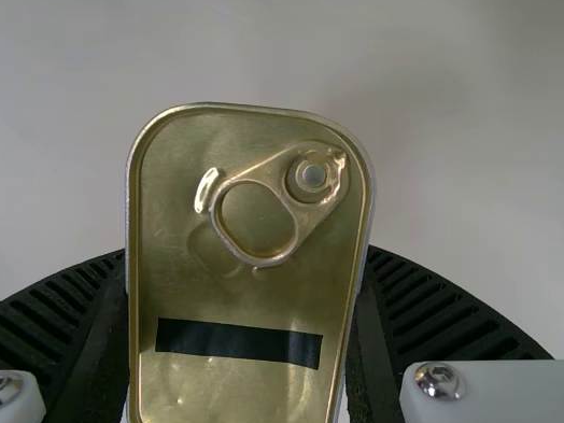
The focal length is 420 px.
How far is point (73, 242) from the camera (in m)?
0.230
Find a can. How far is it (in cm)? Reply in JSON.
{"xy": [249, 199], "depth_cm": 9.3}
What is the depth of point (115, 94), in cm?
21.9
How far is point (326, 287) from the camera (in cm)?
9.7
